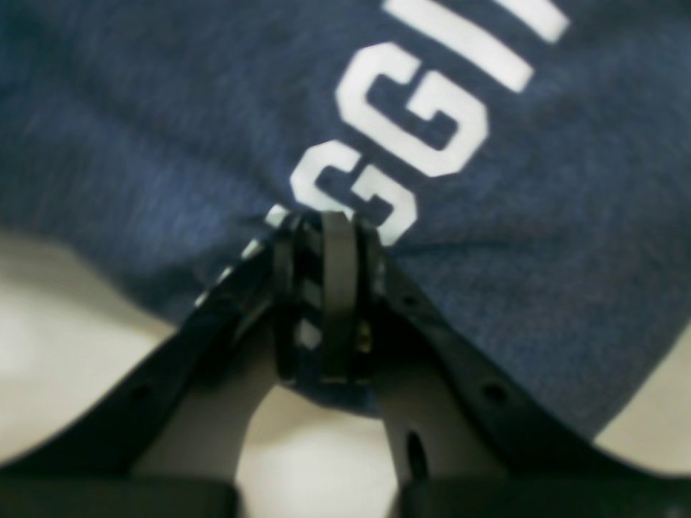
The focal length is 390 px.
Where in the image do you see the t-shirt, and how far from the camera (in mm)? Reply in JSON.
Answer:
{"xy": [142, 143], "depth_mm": 109}

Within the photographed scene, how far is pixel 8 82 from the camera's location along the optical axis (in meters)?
0.107

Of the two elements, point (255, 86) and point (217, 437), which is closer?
point (217, 437)

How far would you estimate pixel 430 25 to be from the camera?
0.416ft

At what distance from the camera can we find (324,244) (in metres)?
0.095

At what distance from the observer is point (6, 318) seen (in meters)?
0.132

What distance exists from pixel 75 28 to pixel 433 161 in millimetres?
114

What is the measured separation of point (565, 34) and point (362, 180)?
83 mm

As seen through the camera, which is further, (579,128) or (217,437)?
(579,128)

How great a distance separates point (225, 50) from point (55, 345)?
0.118 m

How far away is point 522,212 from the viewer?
12.4 centimetres

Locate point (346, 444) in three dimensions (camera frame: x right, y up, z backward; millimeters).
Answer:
(0, -68, -143)

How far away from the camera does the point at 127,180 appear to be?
107 millimetres

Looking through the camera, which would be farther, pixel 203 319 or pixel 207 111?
pixel 207 111

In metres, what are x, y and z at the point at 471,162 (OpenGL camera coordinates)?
(0.039, 0.030, -0.126)

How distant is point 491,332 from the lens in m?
0.130

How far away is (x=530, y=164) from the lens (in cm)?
12.7

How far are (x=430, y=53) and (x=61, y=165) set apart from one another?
117 millimetres
